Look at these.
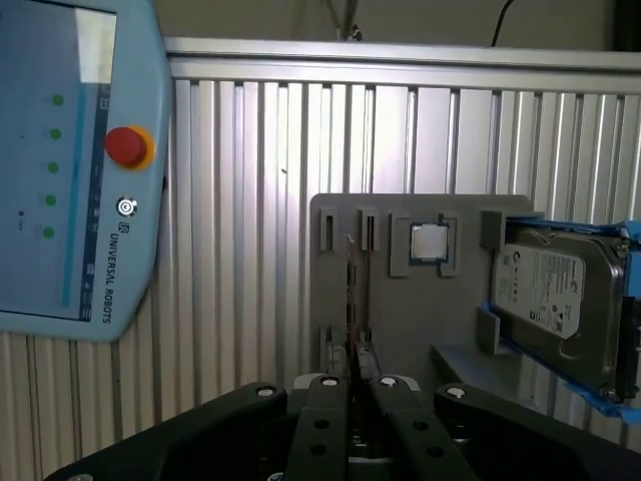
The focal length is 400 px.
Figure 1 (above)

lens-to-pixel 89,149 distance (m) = 0.328
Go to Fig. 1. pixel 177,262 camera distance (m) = 0.372
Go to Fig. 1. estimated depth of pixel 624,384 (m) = 0.235
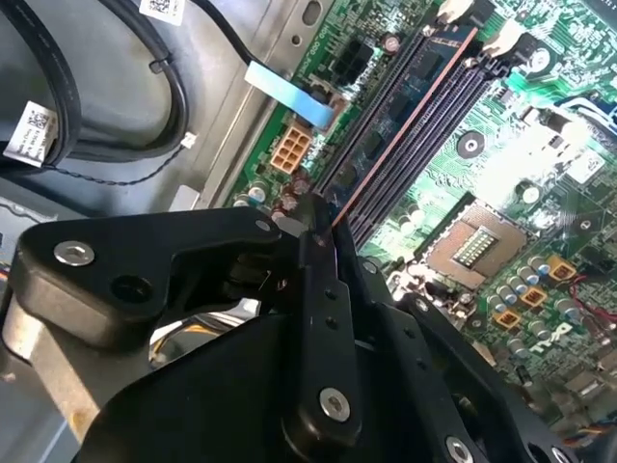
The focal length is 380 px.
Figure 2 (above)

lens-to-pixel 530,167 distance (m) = 0.170
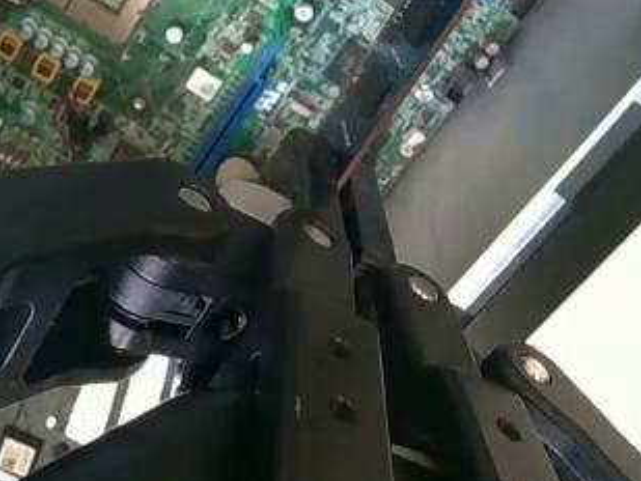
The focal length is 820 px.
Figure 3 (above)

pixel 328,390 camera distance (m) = 0.084
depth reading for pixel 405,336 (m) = 0.110
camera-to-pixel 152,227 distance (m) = 0.102
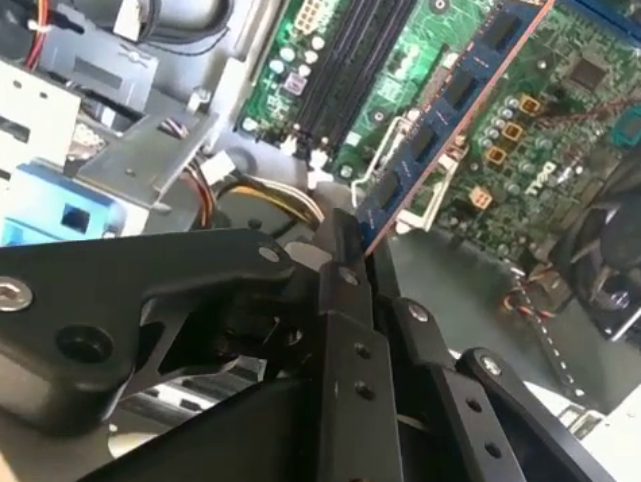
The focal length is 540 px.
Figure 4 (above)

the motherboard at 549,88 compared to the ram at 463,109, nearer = ram
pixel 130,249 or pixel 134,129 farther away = pixel 134,129
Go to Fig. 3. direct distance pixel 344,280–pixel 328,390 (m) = 0.029
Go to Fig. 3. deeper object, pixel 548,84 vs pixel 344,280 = pixel 548,84
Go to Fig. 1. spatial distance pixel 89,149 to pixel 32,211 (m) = 0.073
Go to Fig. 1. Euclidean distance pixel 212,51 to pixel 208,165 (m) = 0.102
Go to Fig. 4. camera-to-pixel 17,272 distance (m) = 0.074
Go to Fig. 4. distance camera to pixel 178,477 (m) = 0.062
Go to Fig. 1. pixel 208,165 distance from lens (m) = 0.363
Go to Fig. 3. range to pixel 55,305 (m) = 0.094
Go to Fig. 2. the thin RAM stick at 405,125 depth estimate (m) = 0.140
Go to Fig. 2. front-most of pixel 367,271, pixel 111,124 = pixel 367,271
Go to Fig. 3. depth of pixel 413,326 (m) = 0.112
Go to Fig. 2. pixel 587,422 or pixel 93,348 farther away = pixel 587,422
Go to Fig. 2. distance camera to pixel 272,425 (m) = 0.063
